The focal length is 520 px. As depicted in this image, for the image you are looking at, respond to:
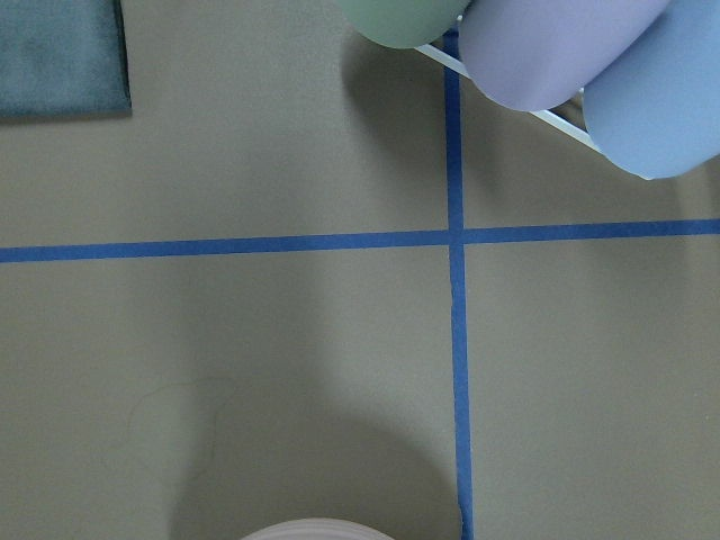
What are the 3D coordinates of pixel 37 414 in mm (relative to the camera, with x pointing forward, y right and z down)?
(360, -225, 102)

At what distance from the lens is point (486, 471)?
0.35 m

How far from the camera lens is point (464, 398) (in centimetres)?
35.1

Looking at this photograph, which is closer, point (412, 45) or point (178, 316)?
point (412, 45)

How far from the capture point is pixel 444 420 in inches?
13.87

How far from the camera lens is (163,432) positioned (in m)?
0.36

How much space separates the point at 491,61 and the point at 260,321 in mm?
215

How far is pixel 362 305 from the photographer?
352 mm

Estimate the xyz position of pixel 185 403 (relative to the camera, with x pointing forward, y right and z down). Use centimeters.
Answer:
(35.7, -12.1, 9.3)

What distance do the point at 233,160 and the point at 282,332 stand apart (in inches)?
4.78

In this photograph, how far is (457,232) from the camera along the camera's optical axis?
1.146 feet

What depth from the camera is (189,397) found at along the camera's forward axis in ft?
1.17

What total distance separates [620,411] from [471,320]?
11.7cm

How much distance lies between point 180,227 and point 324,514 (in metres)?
0.22

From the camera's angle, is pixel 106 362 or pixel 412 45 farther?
pixel 106 362

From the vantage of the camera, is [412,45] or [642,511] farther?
[642,511]

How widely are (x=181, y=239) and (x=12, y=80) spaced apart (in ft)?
0.51

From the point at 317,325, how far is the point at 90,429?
174 millimetres

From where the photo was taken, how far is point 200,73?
35.1 cm

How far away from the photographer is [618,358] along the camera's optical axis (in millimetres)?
348

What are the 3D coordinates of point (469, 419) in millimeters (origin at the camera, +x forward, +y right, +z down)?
(352, 73, 102)
